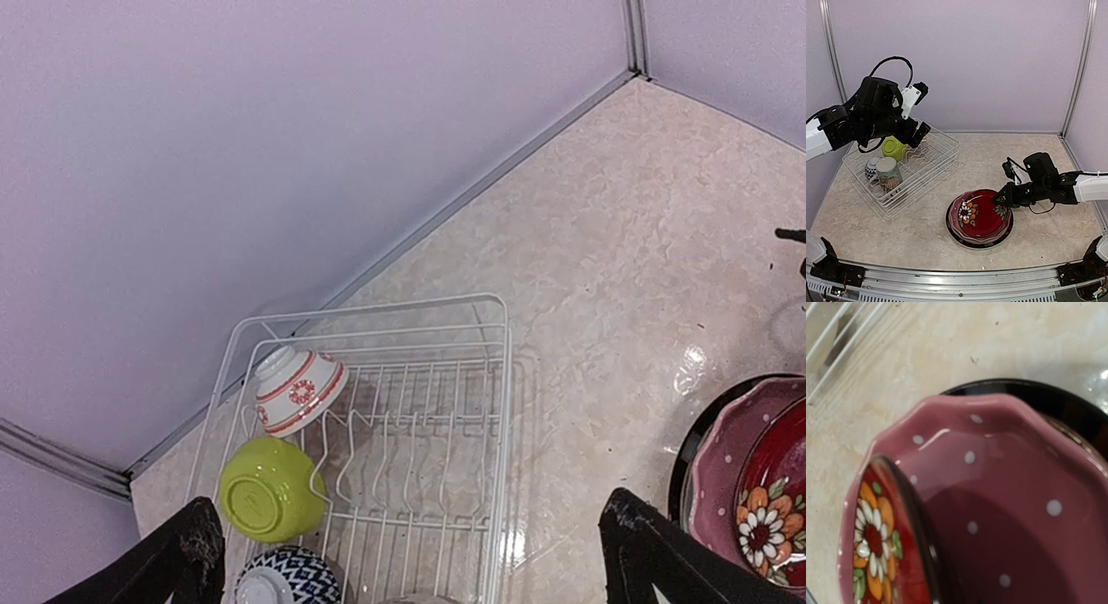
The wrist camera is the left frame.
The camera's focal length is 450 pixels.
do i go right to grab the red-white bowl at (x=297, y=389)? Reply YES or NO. NO
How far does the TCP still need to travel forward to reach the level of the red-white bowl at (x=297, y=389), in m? 0.271
